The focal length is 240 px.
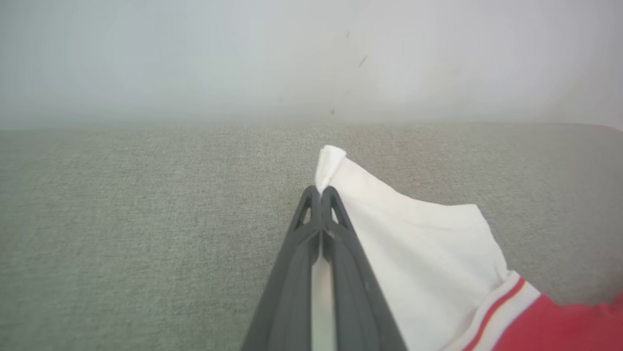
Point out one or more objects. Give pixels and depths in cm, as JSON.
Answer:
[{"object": "white sleeve", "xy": [413, 243], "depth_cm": 14.4}]

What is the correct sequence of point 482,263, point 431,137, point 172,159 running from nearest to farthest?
point 482,263 < point 172,159 < point 431,137

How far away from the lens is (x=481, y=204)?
18.0 cm

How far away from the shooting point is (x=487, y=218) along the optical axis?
0.564ft

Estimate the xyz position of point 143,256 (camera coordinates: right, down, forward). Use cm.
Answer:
(-8.8, 3.8, 12.2)

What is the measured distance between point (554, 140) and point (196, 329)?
0.40 meters

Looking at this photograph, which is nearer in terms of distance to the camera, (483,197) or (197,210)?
(197,210)

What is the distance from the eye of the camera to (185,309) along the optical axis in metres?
0.11

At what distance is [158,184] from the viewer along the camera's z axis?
0.499ft

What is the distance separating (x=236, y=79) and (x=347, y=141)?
0.18m

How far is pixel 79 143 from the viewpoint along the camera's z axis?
0.17m

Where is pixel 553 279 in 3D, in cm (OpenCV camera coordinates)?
(16.1, 6.3, 14.8)

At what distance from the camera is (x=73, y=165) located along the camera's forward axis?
0.15m

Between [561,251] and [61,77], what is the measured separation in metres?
0.52

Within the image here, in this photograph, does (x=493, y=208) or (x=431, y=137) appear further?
(x=431, y=137)

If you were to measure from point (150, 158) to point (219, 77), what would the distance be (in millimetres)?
168

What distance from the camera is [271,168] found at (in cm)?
17.4

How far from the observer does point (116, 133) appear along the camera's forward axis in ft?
0.59
